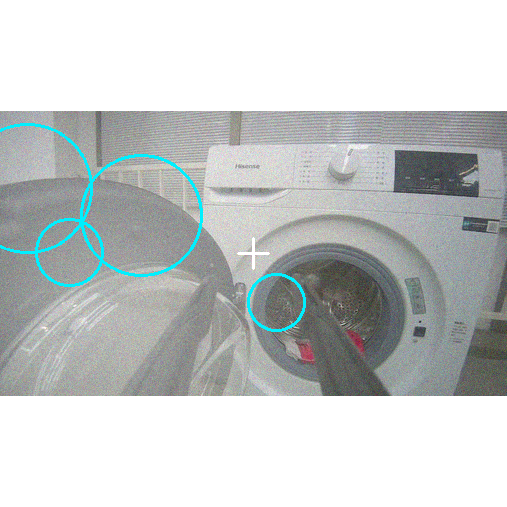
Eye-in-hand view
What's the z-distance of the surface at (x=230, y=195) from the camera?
About 432 mm
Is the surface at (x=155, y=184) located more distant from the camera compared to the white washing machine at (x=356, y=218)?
Yes
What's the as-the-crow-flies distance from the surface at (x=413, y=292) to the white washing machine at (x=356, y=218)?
About 203 mm
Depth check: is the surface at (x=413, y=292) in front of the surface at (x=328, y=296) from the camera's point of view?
Yes
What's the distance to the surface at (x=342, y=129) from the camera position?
About 1014 mm
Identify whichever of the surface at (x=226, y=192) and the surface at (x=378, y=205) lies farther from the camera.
The surface at (x=226, y=192)
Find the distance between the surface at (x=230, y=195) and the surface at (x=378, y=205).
About 306 mm
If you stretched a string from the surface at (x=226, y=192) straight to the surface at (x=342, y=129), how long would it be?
About 944 mm
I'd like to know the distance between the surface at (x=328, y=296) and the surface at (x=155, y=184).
About 1147 mm
